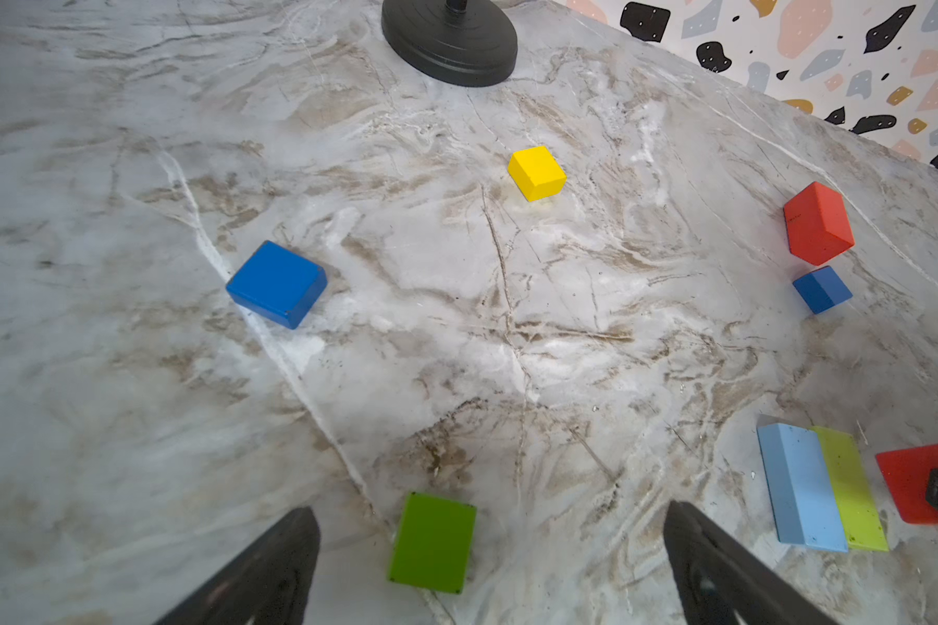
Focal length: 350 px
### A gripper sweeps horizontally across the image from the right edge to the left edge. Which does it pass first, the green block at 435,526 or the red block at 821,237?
the red block

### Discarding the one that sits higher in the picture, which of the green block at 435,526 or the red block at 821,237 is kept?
the green block

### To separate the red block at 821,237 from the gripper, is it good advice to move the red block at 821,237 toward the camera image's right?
yes

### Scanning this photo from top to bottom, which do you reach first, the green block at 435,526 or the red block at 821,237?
the red block

